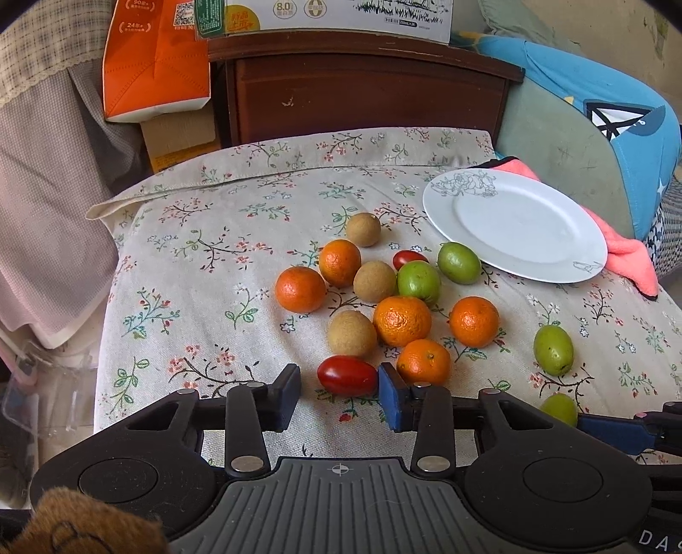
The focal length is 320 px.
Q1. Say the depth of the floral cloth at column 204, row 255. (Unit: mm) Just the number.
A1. 243

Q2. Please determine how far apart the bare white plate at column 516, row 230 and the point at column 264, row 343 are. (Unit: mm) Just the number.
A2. 253

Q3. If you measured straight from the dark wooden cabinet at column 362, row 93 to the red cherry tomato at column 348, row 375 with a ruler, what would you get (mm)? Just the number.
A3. 373

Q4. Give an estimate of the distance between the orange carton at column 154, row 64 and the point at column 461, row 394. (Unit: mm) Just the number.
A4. 532

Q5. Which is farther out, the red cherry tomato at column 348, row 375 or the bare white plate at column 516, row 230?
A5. bare white plate

